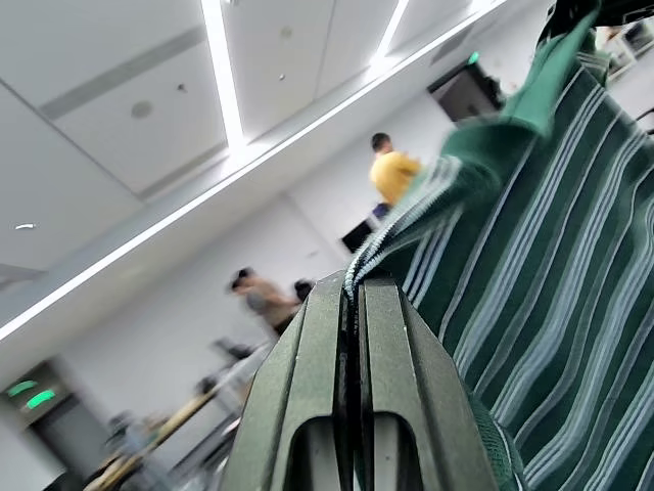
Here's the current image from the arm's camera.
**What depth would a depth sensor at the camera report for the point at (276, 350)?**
It's about 2.7 inches away.

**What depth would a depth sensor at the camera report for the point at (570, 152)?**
It's about 6.8 inches away.

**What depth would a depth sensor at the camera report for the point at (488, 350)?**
It's about 6.2 inches away.

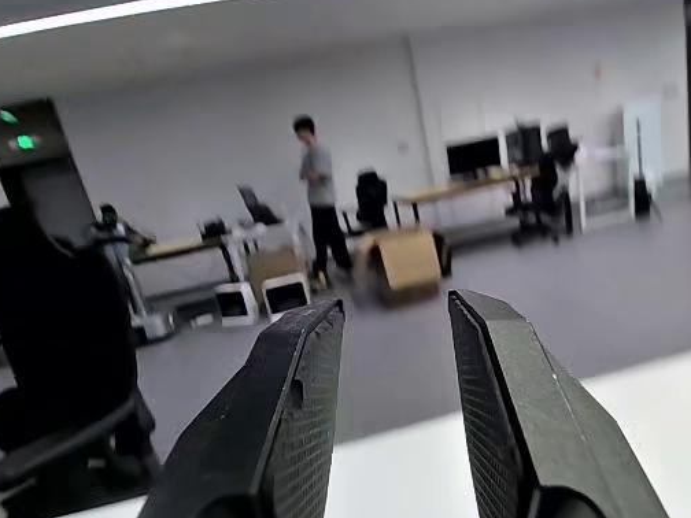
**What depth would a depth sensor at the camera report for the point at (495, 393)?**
It's about 2.4 inches away.

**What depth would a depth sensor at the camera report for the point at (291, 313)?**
It's about 3.3 inches away.

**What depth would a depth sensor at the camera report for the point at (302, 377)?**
It's about 2.7 inches away.

